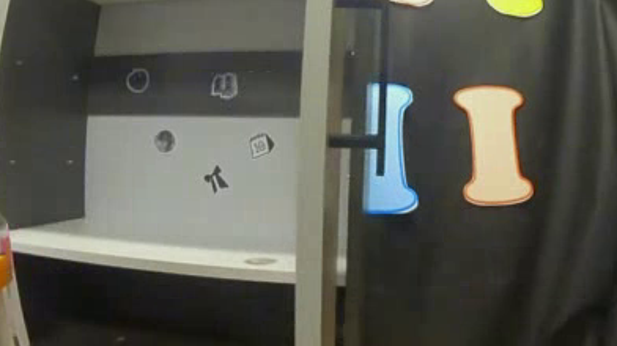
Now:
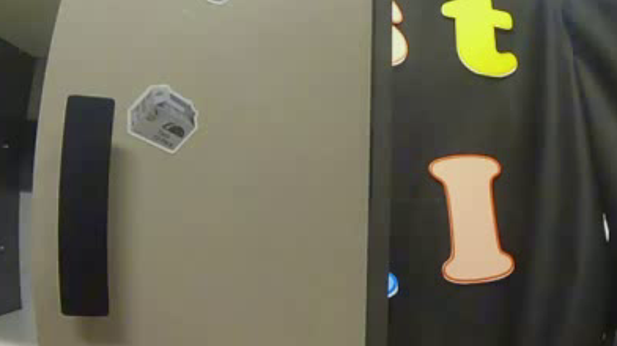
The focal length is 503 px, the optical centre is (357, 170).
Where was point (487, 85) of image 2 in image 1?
[512, 24]
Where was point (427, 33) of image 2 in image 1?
out of view
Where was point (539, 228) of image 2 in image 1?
[560, 156]
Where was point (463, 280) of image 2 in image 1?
[483, 202]
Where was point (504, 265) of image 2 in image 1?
[523, 189]
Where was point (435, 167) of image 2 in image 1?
[459, 97]
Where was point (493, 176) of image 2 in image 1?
[515, 107]
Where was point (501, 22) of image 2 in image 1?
out of view
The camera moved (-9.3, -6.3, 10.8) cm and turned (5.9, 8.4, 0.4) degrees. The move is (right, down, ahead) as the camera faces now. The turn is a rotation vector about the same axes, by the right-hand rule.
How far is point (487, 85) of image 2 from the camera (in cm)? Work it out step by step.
Same point in image 1: (512, 24)
Lens distortion: too large to triangulate
Depth by eye ~ 109.8 cm
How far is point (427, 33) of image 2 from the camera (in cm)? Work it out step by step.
Same point in image 1: out of view, so can't triangulate
Depth by eye ~ 110.0 cm
